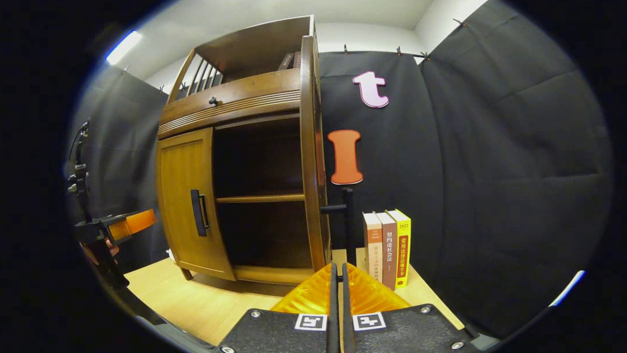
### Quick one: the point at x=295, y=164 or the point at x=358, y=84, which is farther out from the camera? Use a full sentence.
Of the two, the point at x=358, y=84 and the point at x=295, y=164, the farther is the point at x=358, y=84.

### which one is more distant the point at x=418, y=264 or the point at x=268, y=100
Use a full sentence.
Depth comparison of the point at x=418, y=264 and the point at x=268, y=100: the farther is the point at x=418, y=264.

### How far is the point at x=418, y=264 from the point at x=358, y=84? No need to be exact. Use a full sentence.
The vector from the point at x=418, y=264 to the point at x=358, y=84 has a length of 1.30 m.

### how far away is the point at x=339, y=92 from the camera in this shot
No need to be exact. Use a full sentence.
The range from the camera to the point at x=339, y=92 is 0.98 m.

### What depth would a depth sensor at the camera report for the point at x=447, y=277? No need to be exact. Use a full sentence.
From the viewpoint of this photo, the point at x=447, y=277 is 0.72 m away.

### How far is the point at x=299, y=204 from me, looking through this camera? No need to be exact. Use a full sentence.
The camera is separated from the point at x=299, y=204 by 0.85 m.

